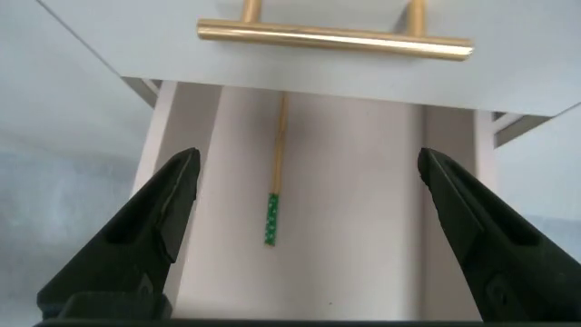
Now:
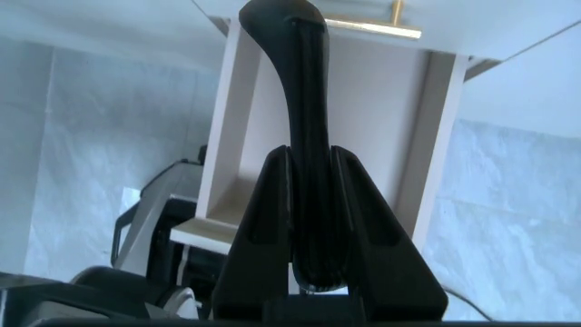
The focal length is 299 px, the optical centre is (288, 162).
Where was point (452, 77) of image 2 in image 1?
[479, 140]
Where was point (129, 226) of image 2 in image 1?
out of view
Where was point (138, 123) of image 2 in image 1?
[62, 240]
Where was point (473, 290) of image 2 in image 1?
out of view
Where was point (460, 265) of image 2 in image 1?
out of view
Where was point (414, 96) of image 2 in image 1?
[417, 180]
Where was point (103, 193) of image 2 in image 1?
out of view
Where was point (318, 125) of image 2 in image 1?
moved
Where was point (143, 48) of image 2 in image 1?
[70, 144]
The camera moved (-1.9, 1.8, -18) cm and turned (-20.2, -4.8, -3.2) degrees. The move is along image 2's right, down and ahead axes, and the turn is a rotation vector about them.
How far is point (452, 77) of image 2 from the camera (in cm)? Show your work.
Match in image 1: (479, 140)
Lens distortion: small
With the camera's turn undone = (479, 140) rotated by (20.2, 4.8, 3.2) degrees = (541, 35)
Shift in x = 541 - 452 = 89 px
Pixels from centre = 541 - 288 = 253 px
Depth = (focal length · move right - pixels from centre · move ahead) / shift = (299 · (-1.9) - 253 · (-18)) / 89 = (-568.1 - (-4554)) / 89 = 3985.9 / 89 = 44.8 cm
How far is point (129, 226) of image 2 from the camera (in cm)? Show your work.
Match in image 1: out of view, so can't triangulate
Depth by eye ≈ 87.5 cm
